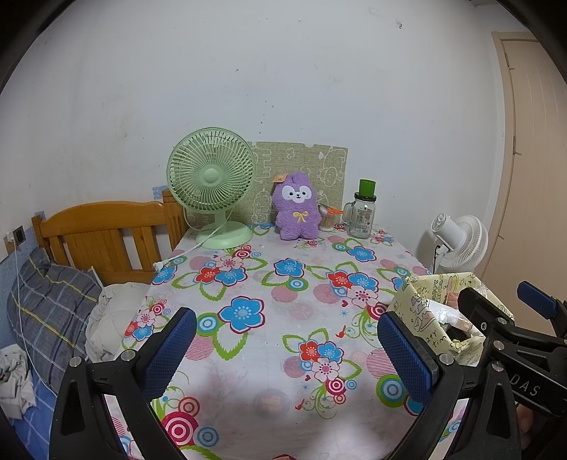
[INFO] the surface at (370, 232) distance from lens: 68.2 cm
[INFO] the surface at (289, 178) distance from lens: 68.0 cm
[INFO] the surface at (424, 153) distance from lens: 71.2 cm
